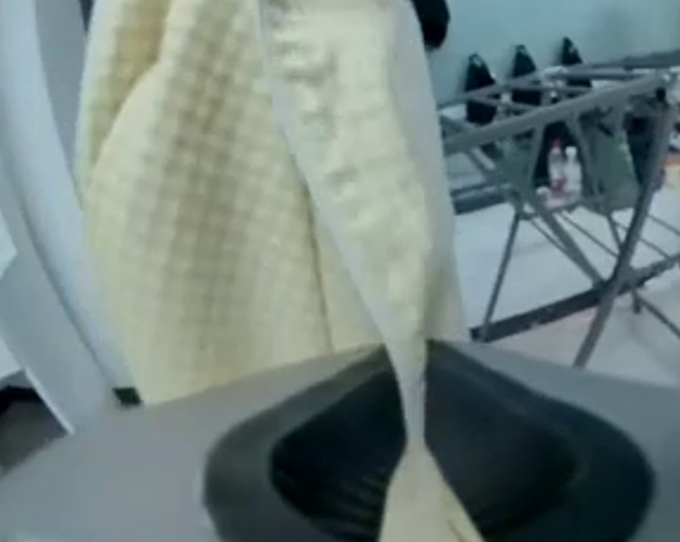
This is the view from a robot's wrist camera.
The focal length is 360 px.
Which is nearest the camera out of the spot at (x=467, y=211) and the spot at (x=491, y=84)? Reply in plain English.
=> It looks like the spot at (x=491, y=84) is nearer.
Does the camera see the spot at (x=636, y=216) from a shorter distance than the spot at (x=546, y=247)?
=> Yes.
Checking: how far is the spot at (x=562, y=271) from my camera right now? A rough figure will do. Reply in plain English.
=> 112 centimetres or so.
